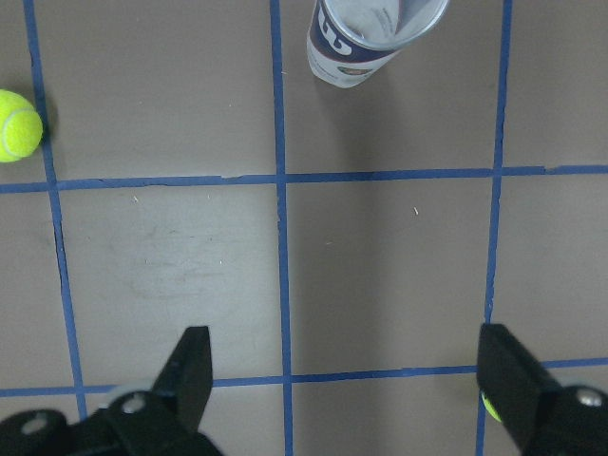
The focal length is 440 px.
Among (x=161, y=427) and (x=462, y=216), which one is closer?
(x=161, y=427)

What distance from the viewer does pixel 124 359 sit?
510 mm

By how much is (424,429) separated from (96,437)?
535mm

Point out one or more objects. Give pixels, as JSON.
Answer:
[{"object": "tube", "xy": [367, 39]}]

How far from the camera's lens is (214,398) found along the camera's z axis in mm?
526

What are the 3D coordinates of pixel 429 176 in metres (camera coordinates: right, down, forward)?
(0.130, -0.056, 0.491)

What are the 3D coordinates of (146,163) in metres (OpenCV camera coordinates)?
(-0.174, -0.066, 0.469)

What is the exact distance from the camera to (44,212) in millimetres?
472

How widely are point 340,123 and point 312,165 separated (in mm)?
55

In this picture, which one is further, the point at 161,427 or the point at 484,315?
the point at 484,315

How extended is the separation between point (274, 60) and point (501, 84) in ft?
0.80

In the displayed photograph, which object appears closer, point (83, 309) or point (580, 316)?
point (83, 309)

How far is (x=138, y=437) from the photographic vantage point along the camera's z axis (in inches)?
3.42

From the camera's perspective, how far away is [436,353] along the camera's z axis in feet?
1.75

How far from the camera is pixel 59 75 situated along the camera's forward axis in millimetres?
447

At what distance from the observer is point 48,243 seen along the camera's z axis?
0.48m

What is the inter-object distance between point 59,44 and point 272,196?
260 mm

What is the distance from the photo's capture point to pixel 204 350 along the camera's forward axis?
0.14m
